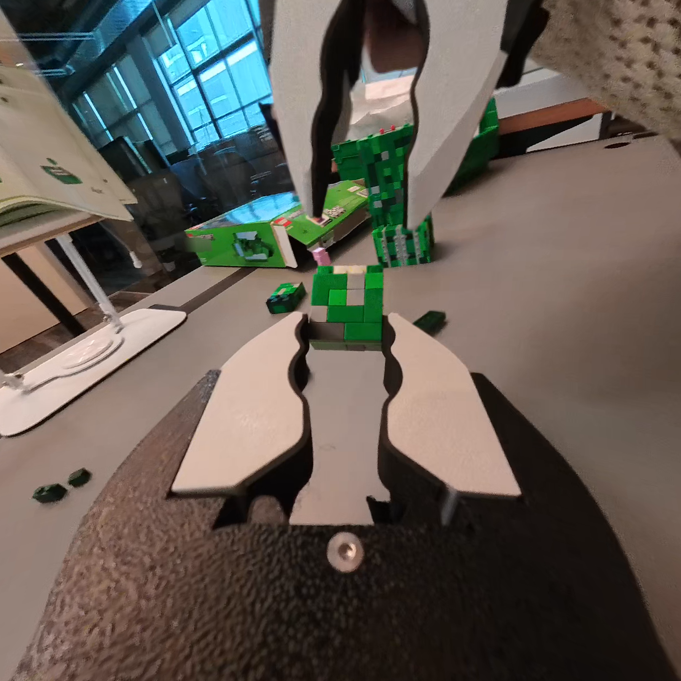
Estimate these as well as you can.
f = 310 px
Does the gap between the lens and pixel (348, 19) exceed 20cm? Nope
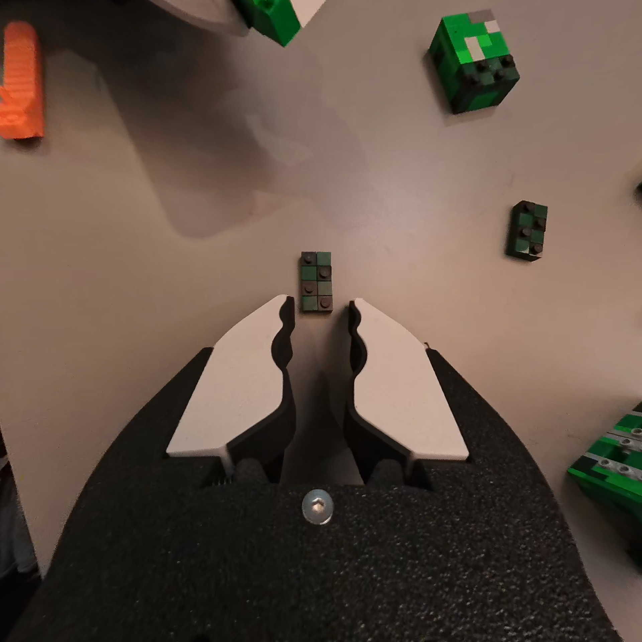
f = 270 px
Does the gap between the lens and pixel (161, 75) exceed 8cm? Yep
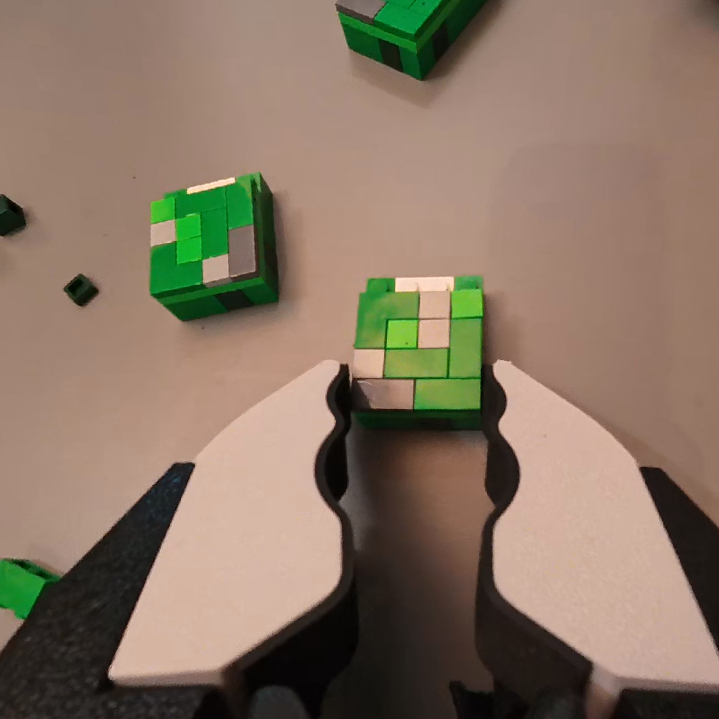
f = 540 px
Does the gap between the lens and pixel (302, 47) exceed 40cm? Nope
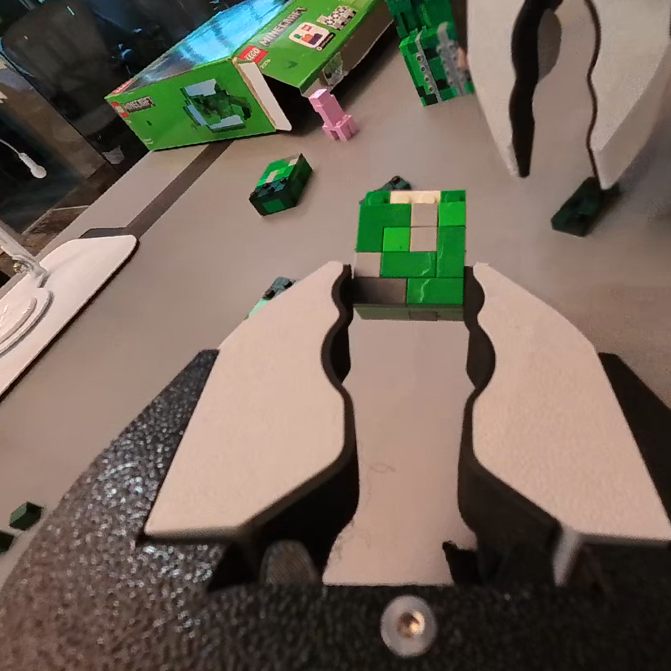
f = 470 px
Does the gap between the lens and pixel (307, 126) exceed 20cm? Yep
